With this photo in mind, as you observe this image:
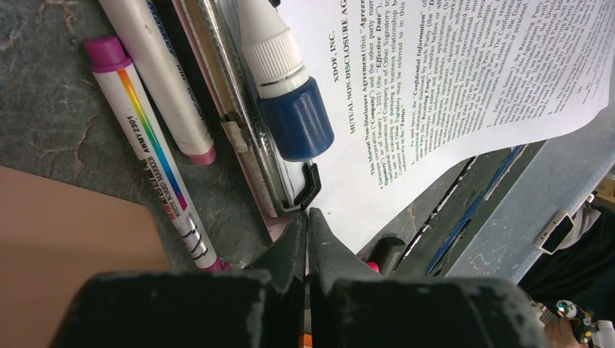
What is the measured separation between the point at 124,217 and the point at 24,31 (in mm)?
63

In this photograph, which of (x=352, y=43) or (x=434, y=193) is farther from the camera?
(x=434, y=193)

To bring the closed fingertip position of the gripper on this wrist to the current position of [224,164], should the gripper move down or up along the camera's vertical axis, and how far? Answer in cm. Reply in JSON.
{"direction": "up", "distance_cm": 2.3}

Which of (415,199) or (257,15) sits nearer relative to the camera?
(257,15)

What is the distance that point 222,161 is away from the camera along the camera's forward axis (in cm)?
13.4

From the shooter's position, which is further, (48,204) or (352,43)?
(352,43)

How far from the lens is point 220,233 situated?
153 millimetres

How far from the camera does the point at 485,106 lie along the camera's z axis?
0.210m

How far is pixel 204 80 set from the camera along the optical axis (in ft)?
0.370

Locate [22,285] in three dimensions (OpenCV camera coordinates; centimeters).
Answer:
(-10.0, 3.8, 10.7)

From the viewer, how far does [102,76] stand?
0.088m

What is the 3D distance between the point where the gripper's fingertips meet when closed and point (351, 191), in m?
0.046

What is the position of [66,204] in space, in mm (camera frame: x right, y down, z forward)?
(-81, 10, 102)

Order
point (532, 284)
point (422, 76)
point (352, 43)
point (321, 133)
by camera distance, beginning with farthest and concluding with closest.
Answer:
point (532, 284) → point (422, 76) → point (352, 43) → point (321, 133)

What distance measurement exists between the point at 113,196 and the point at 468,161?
0.259m

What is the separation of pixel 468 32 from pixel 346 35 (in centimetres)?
8.2

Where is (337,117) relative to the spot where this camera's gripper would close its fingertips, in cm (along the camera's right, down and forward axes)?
(1.4, -4.7, 0.2)

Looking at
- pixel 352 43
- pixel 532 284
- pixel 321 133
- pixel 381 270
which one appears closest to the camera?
pixel 321 133

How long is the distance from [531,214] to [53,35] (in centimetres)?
54.6

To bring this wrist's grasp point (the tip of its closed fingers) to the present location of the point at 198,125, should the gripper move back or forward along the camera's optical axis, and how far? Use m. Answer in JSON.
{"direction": "back", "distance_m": 0.039}

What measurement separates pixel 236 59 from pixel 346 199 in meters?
0.110

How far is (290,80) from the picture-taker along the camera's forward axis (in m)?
0.103

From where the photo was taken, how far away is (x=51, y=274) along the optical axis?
0.360 feet

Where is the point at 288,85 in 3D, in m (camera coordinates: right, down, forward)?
(-0.008, -0.029, 0.103)

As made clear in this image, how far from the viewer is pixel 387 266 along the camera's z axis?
245 mm

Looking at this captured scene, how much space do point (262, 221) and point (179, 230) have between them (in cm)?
4.6

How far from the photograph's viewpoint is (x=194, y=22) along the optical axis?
0.311ft
